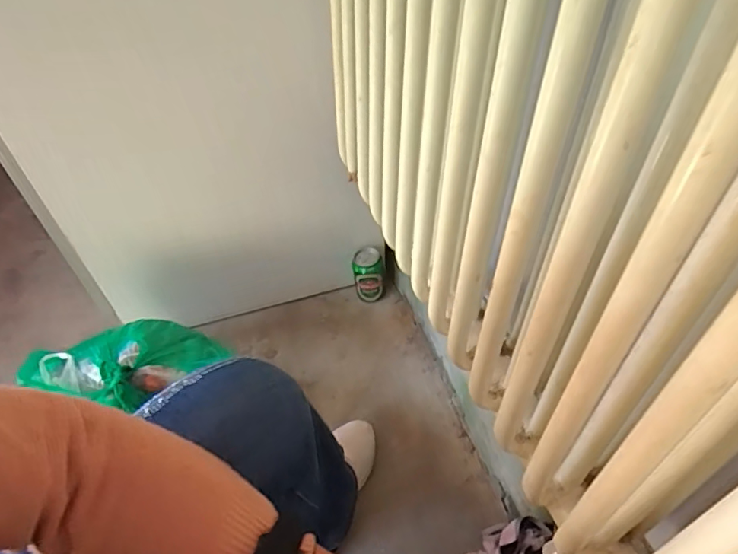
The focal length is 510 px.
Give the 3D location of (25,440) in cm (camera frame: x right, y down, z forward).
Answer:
(-18.7, 8.9, 27.7)

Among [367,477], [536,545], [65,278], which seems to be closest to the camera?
[536,545]

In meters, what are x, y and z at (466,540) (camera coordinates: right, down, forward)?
(0.146, 0.395, 0.763)

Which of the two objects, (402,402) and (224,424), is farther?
(402,402)

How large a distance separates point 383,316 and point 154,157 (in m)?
0.537

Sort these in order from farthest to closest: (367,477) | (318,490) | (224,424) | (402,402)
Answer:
(402,402), (367,477), (318,490), (224,424)

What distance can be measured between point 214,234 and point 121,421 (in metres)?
0.680

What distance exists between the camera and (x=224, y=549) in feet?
1.072

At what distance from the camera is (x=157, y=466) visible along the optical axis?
328 mm

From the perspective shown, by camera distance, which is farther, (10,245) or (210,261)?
(10,245)

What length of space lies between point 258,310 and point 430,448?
18.72 inches

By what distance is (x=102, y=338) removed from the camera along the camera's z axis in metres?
0.813

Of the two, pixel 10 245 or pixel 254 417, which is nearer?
pixel 254 417

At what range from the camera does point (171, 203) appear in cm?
91.2

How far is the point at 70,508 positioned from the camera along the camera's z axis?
30.2 centimetres

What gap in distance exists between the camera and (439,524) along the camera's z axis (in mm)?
783

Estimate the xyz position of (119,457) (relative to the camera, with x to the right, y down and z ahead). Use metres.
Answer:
(-0.154, 0.112, 0.316)

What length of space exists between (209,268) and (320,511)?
1.992ft

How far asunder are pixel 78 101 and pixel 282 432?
1.807 ft

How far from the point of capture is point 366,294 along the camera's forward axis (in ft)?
3.562

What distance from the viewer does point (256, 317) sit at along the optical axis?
112.5 centimetres

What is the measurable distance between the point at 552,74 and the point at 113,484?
13.72 inches

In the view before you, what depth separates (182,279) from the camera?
1.025 meters
